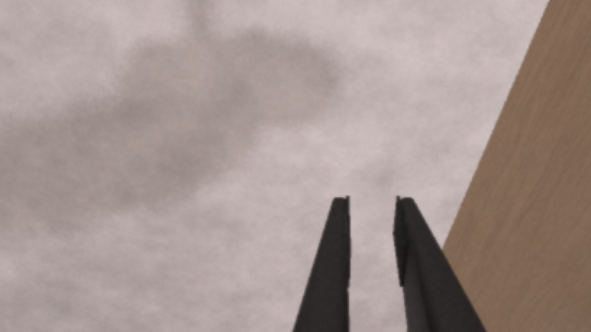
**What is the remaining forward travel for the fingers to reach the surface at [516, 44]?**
29.5 cm

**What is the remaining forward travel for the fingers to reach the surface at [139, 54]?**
27.8 cm

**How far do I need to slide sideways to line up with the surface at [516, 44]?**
14.7 cm to the right

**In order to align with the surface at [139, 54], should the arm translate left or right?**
Left

